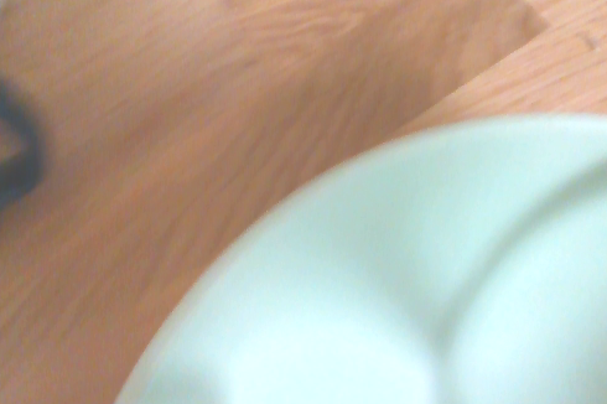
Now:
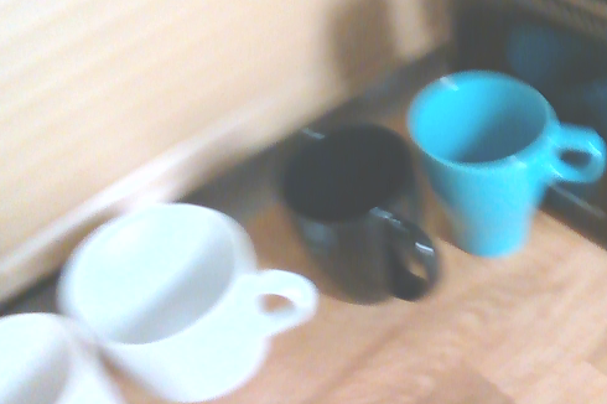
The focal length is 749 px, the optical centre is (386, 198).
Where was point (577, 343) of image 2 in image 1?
out of view
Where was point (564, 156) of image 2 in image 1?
out of view
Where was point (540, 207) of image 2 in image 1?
out of view
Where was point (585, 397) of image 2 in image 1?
out of view
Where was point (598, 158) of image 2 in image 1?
out of view
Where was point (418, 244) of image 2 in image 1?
out of view
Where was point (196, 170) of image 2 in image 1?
out of view
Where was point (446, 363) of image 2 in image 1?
out of view
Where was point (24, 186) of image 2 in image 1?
out of view
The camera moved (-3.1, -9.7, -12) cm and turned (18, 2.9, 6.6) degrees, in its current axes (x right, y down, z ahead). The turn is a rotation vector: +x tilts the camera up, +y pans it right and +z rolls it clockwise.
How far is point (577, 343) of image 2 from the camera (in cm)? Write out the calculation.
Same point in image 1: out of view, so can't triangulate
Depth by eye: about 44.6 cm
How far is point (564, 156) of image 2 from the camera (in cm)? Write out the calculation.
Same point in image 1: out of view, so can't triangulate
Depth by eye: about 46.6 cm
